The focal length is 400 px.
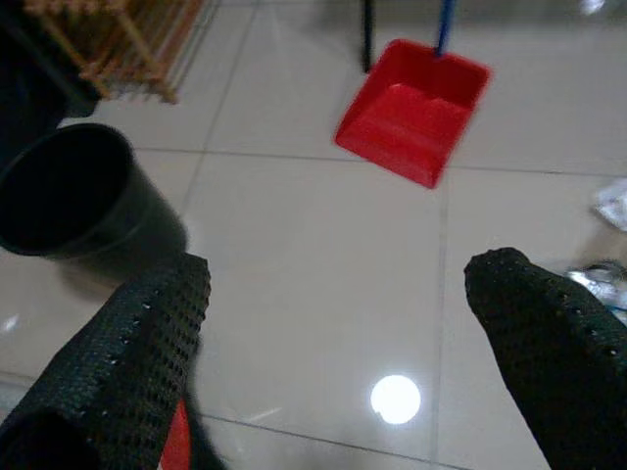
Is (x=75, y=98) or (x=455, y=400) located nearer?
(x=455, y=400)

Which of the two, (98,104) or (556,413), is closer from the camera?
(556,413)

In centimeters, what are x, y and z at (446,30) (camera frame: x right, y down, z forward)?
(26.8, -39.8, 78.0)

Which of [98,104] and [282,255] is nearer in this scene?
[282,255]

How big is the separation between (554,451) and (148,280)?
8.2 cm

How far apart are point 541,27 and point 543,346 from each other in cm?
115.6

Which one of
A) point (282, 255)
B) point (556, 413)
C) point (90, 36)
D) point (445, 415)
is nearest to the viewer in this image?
point (556, 413)

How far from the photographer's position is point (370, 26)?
872 mm

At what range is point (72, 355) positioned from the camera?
61 millimetres

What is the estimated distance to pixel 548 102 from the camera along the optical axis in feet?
2.839

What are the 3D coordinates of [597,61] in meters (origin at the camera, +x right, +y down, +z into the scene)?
(0.650, -0.385, 0.891)

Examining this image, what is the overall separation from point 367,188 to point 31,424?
810 mm

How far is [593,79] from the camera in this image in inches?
34.33

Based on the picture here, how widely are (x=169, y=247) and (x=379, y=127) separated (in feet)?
1.738

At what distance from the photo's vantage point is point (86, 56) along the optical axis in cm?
100.1

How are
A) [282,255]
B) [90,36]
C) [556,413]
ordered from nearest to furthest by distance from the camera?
[556,413] → [282,255] → [90,36]

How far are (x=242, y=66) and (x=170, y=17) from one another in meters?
0.273

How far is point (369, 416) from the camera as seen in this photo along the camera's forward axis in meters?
0.649

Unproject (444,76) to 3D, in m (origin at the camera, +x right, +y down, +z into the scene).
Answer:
(0.291, -0.337, 0.862)

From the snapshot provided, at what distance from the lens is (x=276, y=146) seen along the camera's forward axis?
918 millimetres

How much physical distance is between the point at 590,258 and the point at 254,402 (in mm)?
647

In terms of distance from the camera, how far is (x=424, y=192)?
816 mm

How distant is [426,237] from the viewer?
774mm
